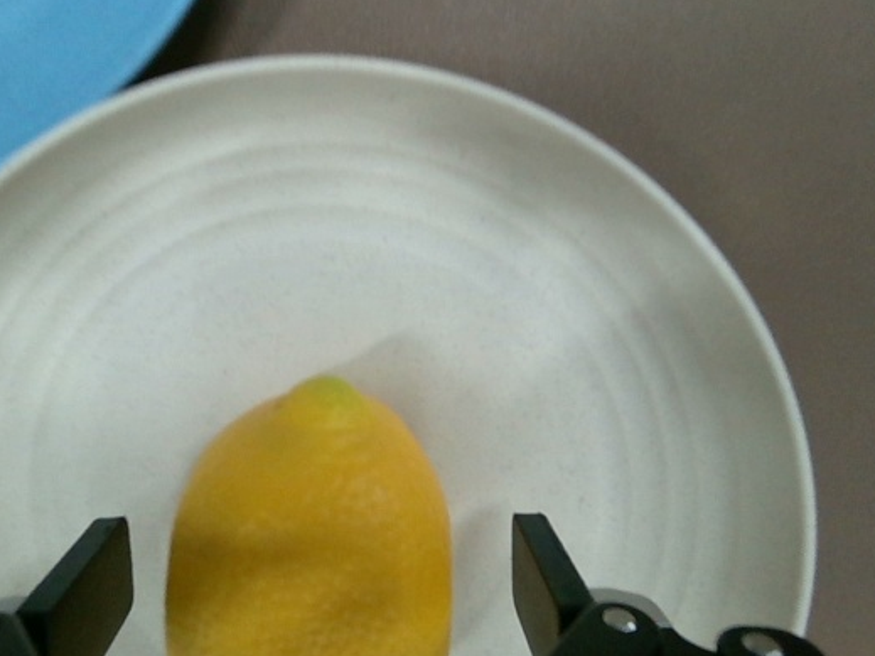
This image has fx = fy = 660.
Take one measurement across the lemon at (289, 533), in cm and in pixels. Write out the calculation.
Real span: about 6.1 cm
Opposite edges: (174, 533), (449, 533)
Apparent span = 449 - 174 = 275 px
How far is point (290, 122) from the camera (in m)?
0.148
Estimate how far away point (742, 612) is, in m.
0.156
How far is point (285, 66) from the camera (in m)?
0.133
